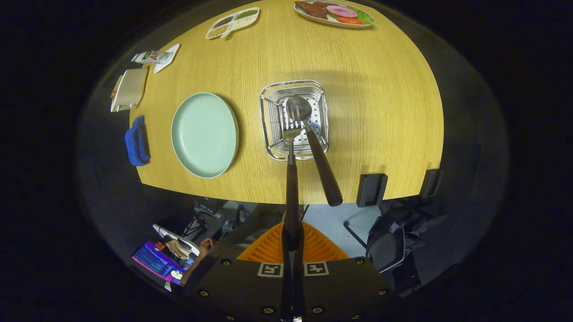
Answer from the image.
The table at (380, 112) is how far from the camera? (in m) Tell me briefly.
Looking through the camera, the table at (380, 112) is about 0.209 m away.
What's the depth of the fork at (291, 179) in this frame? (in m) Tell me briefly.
The distance from the camera to the fork at (291, 179) is 0.161 m.
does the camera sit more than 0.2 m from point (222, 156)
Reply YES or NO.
YES
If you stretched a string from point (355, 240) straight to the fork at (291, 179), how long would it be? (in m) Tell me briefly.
The vector from point (355, 240) to the fork at (291, 179) has a length of 1.515 m.
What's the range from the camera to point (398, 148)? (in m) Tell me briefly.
Point (398, 148) has a depth from the camera of 0.225 m.
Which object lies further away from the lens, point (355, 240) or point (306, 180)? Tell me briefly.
Seen from the camera, of point (355, 240) and point (306, 180) the further one is point (355, 240).
